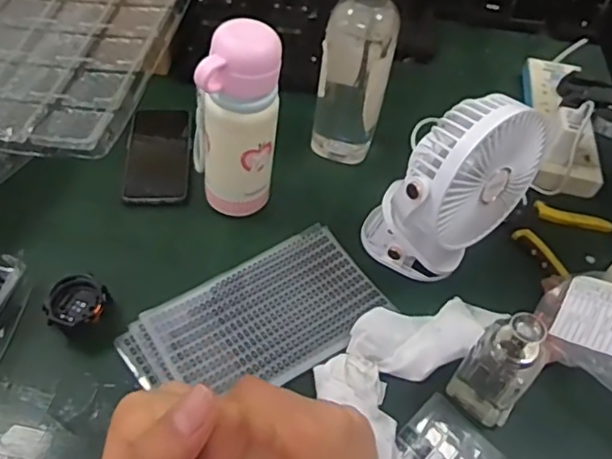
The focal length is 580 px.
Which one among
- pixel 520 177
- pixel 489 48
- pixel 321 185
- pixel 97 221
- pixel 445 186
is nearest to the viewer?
pixel 445 186

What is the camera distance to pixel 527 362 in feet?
1.61

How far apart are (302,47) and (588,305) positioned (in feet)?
1.57

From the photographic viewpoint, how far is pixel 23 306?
0.57 metres

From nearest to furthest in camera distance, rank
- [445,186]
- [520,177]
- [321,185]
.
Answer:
[445,186]
[520,177]
[321,185]

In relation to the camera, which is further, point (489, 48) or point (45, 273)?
point (489, 48)

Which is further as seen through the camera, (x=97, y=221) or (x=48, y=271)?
(x=97, y=221)

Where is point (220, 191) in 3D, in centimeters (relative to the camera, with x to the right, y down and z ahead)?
(-9.4, -4.2, 63.8)

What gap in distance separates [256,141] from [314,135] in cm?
17.6

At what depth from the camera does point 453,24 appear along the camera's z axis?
3.256 ft

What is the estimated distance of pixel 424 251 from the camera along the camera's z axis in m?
0.62

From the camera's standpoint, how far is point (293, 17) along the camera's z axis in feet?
2.55

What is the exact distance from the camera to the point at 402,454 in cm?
50.3

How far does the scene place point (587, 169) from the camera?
2.452 ft

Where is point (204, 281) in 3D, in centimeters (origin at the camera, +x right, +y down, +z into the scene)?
(-10.6, 5.4, 60.6)

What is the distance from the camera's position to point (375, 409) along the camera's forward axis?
20.24 inches

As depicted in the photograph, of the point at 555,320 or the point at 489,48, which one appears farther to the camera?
the point at 489,48

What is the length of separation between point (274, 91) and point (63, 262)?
0.28 m

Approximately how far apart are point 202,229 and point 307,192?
14.5 centimetres

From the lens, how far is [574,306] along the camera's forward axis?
1.908ft

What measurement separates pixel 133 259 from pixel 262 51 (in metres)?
0.26

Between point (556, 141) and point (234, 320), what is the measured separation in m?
0.45

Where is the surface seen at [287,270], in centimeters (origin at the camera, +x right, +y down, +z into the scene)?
(-2.0, 4.3, 62.1)
